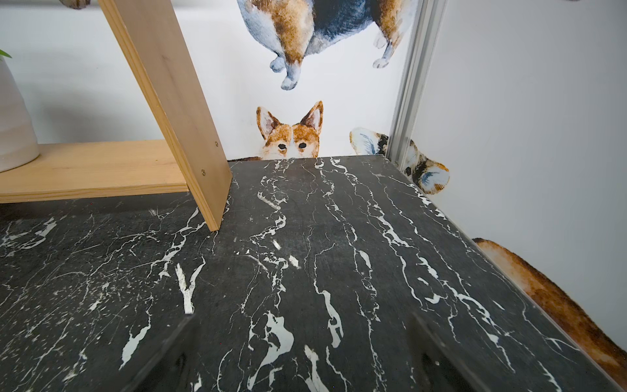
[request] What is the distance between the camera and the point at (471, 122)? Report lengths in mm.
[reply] around 328 mm
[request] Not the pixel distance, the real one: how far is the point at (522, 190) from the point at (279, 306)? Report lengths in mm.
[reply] around 313 mm
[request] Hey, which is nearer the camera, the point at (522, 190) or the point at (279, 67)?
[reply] the point at (522, 190)
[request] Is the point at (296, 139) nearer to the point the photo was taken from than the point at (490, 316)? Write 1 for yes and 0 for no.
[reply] 0
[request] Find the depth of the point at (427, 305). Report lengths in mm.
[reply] around 220 mm
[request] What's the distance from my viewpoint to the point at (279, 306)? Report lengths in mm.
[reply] around 218 mm
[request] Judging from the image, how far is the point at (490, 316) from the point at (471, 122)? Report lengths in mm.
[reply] around 252 mm
